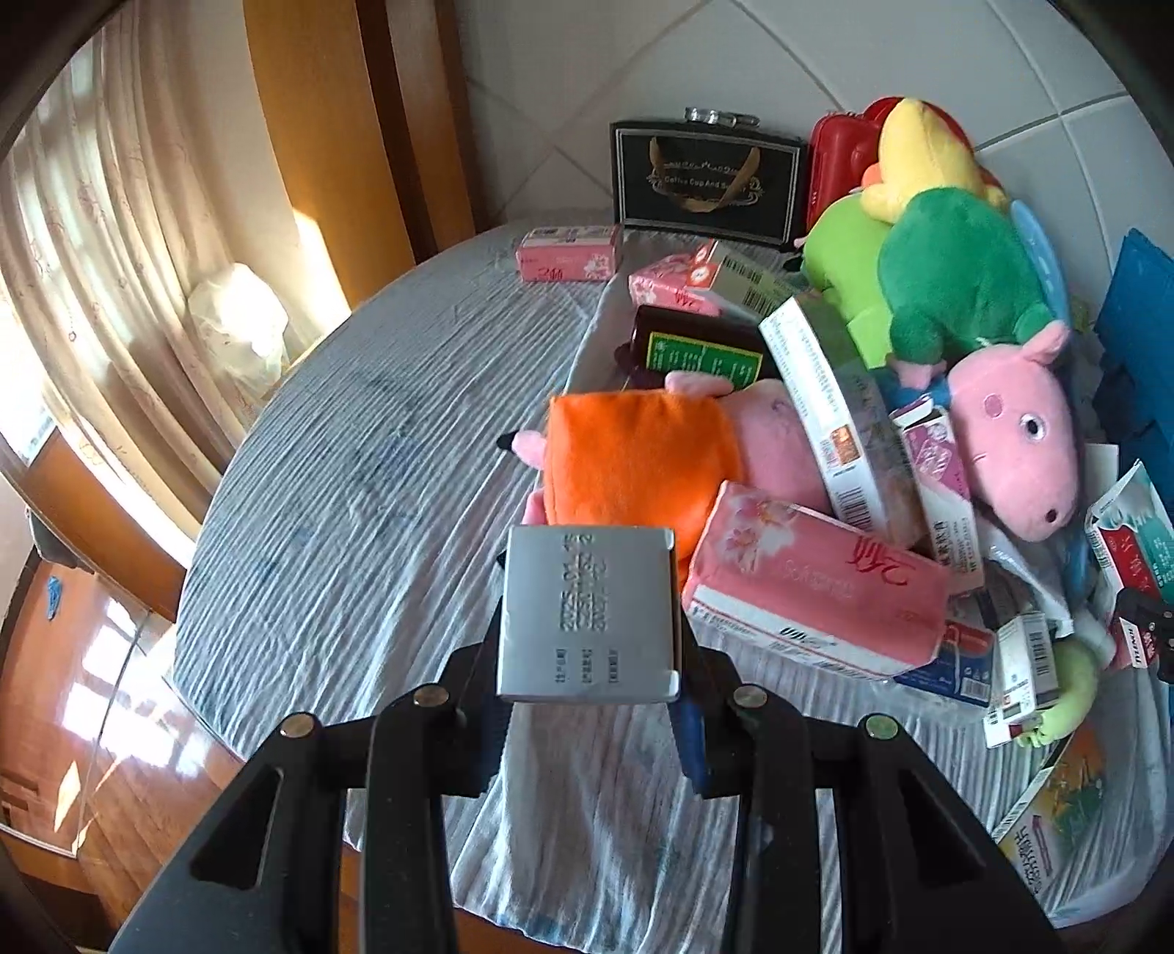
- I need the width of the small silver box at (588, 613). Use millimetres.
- 36 millimetres
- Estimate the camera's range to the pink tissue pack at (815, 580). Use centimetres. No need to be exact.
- 16 centimetres
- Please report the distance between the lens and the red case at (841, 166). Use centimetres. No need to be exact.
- 38 centimetres
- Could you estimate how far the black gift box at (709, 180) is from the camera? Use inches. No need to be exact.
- 20 inches
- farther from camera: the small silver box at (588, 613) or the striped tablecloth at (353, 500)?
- The striped tablecloth
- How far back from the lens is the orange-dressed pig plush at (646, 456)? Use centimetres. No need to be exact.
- 21 centimetres
